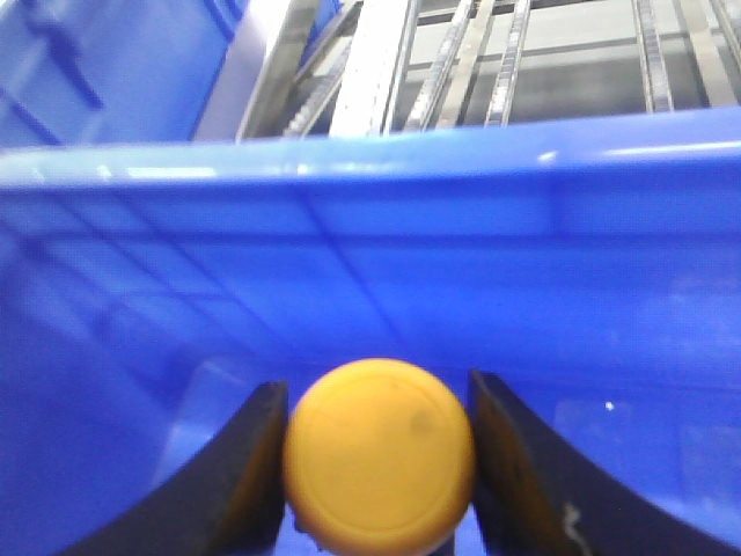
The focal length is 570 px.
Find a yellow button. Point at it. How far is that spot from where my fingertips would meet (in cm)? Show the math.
Where the fingertips would meet: at (378, 420), depth ≈ 11.7 cm
Yellow button: at (379, 466), depth ≈ 9.8 cm
Ahead = object depth - fingertip depth = 9.8 - 11.7 = -1.9 cm
Right of the fingertips ≈ 0.0 cm
Down from the fingertips ≈ 0.2 cm
Total distance = √(ahead² + right² + down²) = √((-1.9)² + 0.0² + 0.2²) = 1.9 cm
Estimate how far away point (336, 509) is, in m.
0.095
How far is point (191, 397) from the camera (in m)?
0.299
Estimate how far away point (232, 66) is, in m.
0.435
